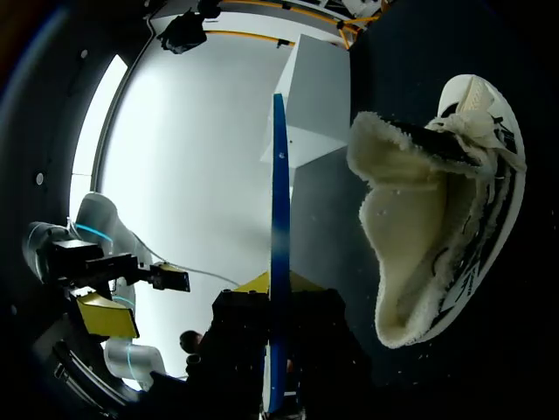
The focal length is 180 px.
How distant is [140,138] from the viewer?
129.3 cm

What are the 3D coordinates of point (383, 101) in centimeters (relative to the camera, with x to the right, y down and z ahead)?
(17.3, -18.0, 23.8)

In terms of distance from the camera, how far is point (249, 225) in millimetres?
1582

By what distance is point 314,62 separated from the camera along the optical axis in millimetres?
320

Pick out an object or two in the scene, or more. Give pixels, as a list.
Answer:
- insole (277, 220)
- fleece-lined shoe (436, 237)

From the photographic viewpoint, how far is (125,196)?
131.8 centimetres

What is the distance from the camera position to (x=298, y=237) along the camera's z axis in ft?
1.871

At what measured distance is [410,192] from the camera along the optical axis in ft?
0.386

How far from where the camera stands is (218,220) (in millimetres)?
1529

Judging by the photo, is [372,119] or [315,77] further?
[315,77]

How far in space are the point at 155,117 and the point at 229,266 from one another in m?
1.596

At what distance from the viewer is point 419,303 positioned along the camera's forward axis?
124 mm

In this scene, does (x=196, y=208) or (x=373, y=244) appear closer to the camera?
(x=373, y=244)

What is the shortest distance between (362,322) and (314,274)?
19.7cm

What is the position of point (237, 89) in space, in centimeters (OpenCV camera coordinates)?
(-40.5, -108.0, 140.5)

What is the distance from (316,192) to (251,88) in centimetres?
146.3

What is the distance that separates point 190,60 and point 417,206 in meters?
2.134

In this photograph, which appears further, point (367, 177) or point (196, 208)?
point (196, 208)
